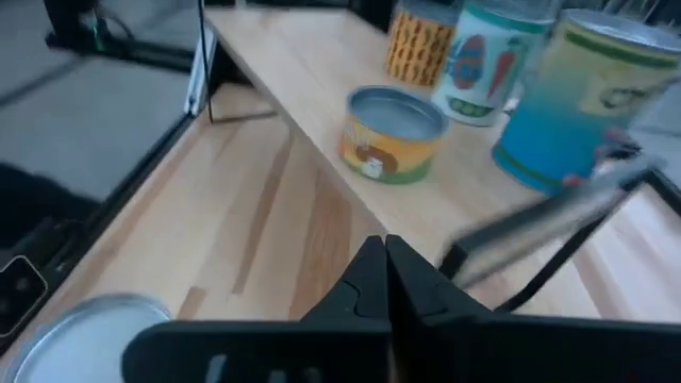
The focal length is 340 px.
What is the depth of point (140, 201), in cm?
35.9
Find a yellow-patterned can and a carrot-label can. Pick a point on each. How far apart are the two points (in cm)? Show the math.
Yellow-patterned can: at (386, 147), depth ≈ 19.4 cm
Carrot-label can: at (495, 38), depth ≈ 24.4 cm
Gap in the image plane ≈ 11.9 cm
Depth gap = 24.4 − 19.4 = 5.0 cm
Distance = √(gap in the image plane² + depth gap²) = √(11.9² + 5.0²) = 12.9 cm
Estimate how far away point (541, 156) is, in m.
0.220
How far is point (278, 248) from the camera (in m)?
0.346
